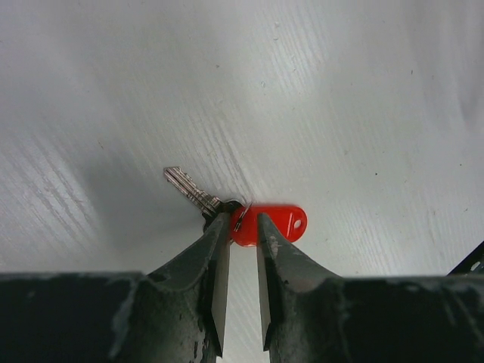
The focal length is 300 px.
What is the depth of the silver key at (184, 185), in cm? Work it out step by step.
Actual size ≈ 3.3 cm
Endpoints: (164, 169), (216, 210)
Size in pixels = √((216 − 164)² + (210 − 169)²) = 66 px
Depth = focal length × actual size ÷ size in pixels = 300 × 3.3 ÷ 66 = 15.0 cm
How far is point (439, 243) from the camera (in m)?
0.23
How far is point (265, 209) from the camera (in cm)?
15.9
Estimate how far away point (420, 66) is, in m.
0.19
